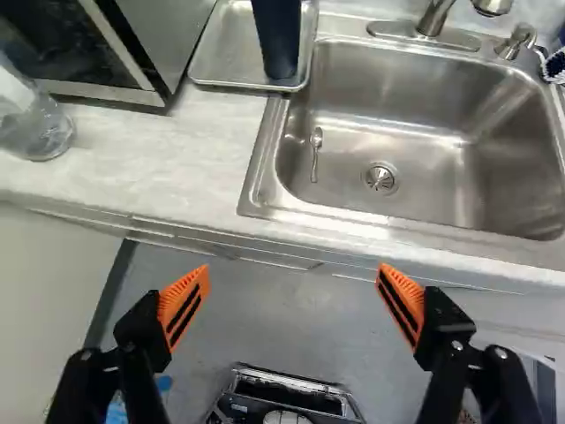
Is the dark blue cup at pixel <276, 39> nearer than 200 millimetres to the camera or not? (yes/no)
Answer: No
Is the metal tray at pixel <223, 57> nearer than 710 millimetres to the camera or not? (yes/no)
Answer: Yes
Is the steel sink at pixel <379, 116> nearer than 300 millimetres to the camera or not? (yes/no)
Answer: No
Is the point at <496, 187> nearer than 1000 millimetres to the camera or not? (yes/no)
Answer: Yes
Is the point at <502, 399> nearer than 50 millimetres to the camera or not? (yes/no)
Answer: No
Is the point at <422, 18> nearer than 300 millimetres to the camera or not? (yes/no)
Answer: No
